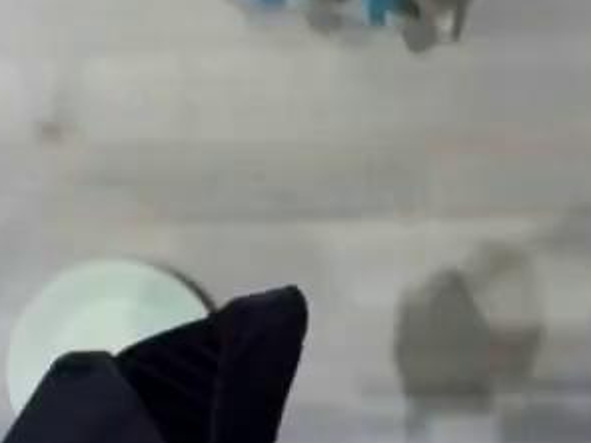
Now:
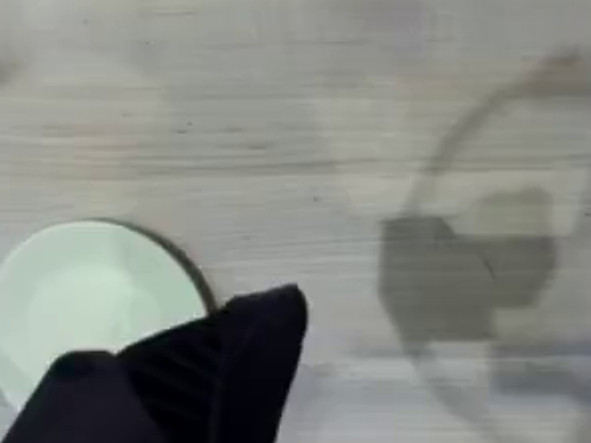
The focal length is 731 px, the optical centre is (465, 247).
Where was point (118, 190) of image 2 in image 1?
[151, 235]
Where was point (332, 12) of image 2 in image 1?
[356, 80]
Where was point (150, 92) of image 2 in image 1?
[189, 147]
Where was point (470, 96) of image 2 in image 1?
[477, 153]
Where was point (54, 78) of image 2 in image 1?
[104, 134]
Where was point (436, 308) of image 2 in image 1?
[441, 349]
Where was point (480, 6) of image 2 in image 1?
[487, 75]
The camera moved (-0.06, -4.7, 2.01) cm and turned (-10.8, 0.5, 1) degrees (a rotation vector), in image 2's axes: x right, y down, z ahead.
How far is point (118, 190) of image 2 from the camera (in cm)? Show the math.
Match in image 1: (151, 235)
Lens distortion: small
With the camera's turn undone = (151, 235) rotated by (10.8, -0.5, -1) degrees = (135, 101)
Disparity in y = 101 - 190 = -89 px
Pixels from centre = 101 - 247 = -146 px
Depth = (focal length × move down - pixels from centre × move ahead) / disparity = (731 × (-4.7) - (-146) × 2.01) / (-89) = (-3435.7 - (-293.46)) / (-89) = -3142.24 / (-89) = 35.3 cm
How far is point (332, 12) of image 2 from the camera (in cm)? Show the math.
Match in image 1: (356, 80)
Lens distortion: small
With the camera's turn undone = (356, 80) rotated by (10.8, -0.5, -1) degrees = (338, -72)
Disparity in y = -72 - 12 = -84 px
Pixels from centre = -72 - 247 = -319 px
Depth = (focal length × move down - pixels from centre × move ahead) / disparity = (731 × (-4.7) - (-319) × 2.01) / (-84) = (-3435.7 - (-641.19)) / (-84) = -2794.51 / (-84) = 33.3 cm
